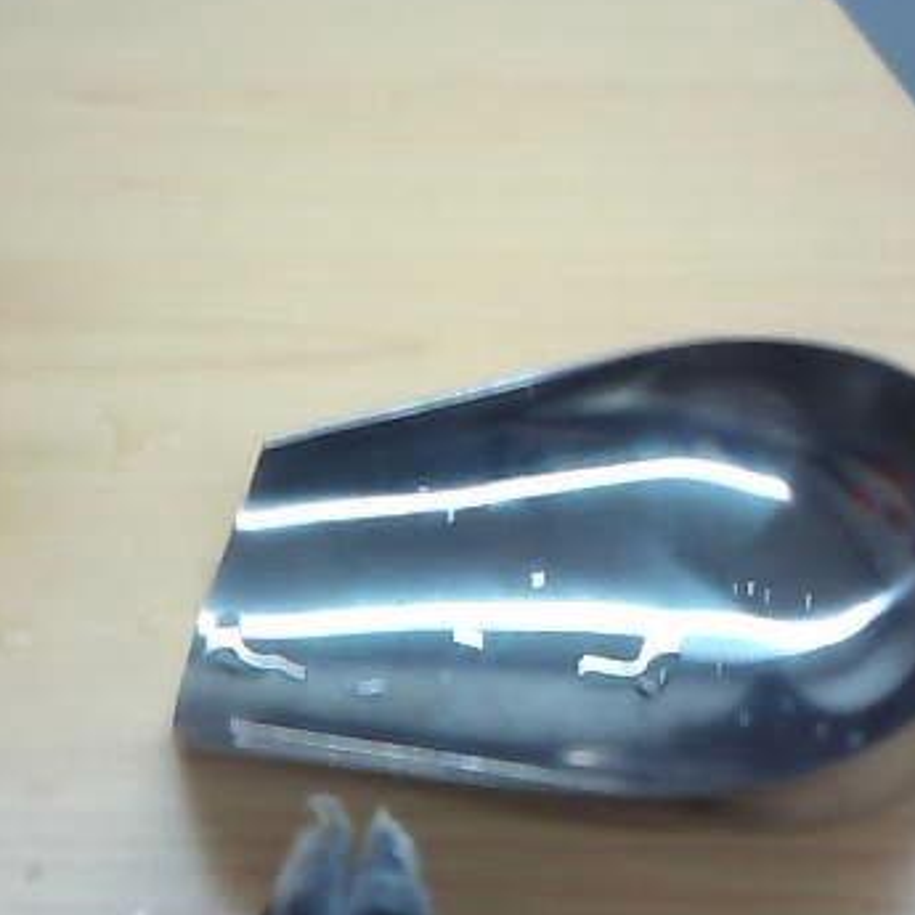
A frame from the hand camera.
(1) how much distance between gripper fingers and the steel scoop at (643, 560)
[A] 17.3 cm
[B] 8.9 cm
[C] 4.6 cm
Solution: [A] 17.3 cm
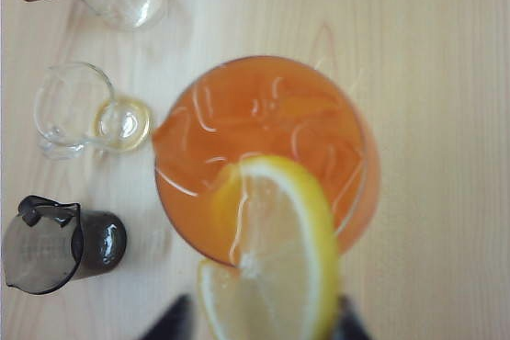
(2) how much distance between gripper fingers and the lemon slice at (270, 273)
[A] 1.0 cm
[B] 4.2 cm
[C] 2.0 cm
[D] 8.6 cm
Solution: [C] 2.0 cm
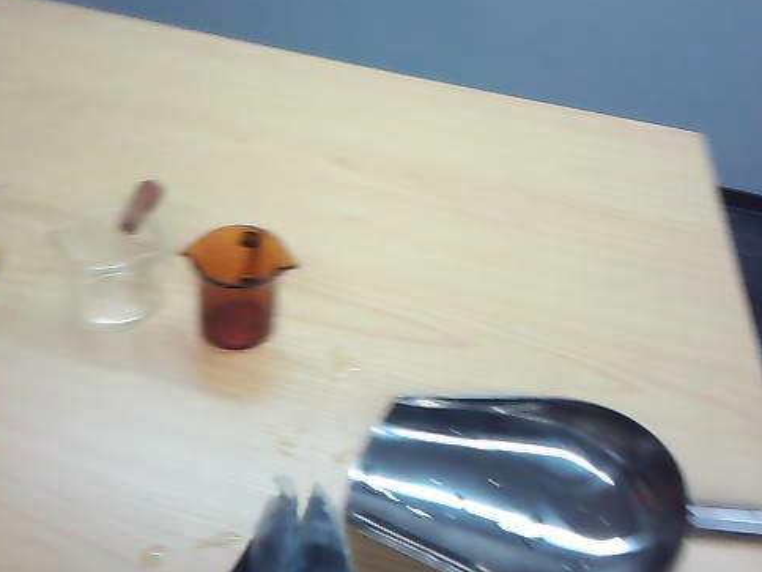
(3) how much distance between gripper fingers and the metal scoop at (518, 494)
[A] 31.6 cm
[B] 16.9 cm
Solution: [A] 31.6 cm
